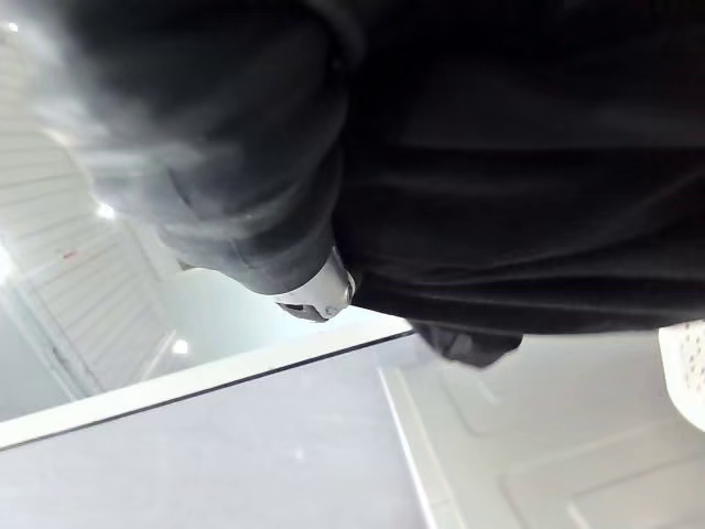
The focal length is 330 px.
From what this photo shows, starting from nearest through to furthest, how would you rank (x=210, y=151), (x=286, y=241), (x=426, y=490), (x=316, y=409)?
(x=210, y=151)
(x=286, y=241)
(x=426, y=490)
(x=316, y=409)

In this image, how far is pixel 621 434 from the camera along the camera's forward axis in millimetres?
360

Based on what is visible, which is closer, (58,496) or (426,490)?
(426,490)

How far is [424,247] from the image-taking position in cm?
9.4

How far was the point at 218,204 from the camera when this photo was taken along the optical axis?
7.6 centimetres

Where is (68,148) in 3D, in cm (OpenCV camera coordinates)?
(-5.3, -2.5, 6.4)

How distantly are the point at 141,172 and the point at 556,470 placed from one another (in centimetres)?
45.2

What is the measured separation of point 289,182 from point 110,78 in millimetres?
36

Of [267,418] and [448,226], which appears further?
[267,418]

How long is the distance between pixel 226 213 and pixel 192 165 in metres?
0.013

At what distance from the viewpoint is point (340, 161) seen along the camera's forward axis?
0.088 m

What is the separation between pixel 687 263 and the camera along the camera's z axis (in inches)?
3.65

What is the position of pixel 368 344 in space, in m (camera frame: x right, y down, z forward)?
(0.051, 0.136, 0.667)

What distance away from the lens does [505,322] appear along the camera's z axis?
11.4 cm

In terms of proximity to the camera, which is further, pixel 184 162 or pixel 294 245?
pixel 294 245

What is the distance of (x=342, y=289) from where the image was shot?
0.353ft

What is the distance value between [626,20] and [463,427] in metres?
0.460

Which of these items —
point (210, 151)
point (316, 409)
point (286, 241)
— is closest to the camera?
point (210, 151)

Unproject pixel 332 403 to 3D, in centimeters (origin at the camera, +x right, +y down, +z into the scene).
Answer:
(-2.2, 26.0, 68.0)

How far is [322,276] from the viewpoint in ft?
0.318

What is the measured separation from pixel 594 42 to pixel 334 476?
0.826 meters

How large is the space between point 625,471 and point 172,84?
47.4 cm

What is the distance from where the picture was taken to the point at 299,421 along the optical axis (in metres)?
0.698
